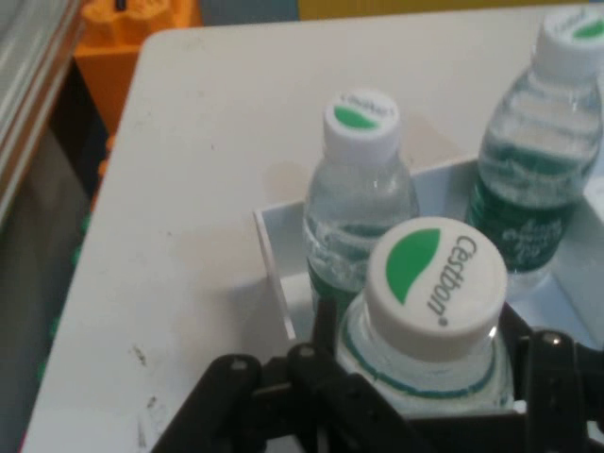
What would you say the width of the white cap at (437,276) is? around 3.3 centimeters
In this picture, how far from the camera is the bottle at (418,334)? around 13.7 centimeters
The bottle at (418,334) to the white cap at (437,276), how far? around 1.6 centimeters
